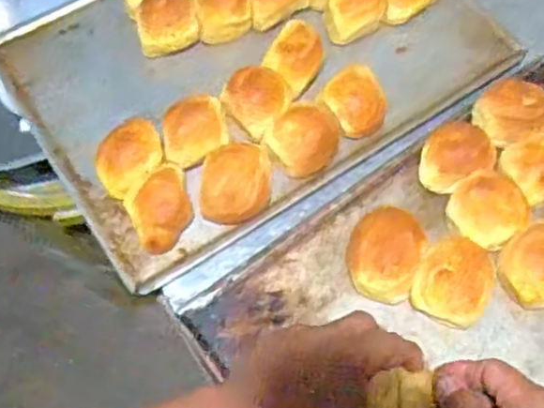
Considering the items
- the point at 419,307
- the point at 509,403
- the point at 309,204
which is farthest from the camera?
the point at 309,204

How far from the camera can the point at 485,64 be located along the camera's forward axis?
658 millimetres

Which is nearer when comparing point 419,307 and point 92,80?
point 419,307

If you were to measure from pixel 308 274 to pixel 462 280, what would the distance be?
130 millimetres

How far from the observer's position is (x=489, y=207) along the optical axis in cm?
56.3

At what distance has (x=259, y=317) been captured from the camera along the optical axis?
54.9cm

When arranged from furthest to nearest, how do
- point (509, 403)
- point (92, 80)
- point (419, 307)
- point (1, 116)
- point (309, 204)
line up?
point (1, 116) > point (92, 80) > point (309, 204) > point (419, 307) > point (509, 403)

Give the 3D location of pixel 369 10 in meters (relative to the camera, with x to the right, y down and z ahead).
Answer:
(0.098, -0.195, 0.658)

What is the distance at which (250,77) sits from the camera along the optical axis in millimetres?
603

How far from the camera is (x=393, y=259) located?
0.534 metres

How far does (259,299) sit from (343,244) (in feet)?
0.294

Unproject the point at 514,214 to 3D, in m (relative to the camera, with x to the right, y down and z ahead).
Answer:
(0.209, 0.009, 0.557)

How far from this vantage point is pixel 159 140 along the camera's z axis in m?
0.596

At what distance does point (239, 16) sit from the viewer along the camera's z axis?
0.660 meters

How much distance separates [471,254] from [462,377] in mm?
121

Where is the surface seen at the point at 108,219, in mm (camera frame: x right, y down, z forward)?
(-145, 13, 591)

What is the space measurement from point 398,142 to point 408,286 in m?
0.149

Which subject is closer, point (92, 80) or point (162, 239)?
point (162, 239)

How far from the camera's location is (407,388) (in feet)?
1.515

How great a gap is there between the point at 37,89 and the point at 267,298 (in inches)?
12.59

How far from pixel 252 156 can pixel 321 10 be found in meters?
0.202

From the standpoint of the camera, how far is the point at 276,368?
1.410ft

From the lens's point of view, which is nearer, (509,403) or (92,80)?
(509,403)
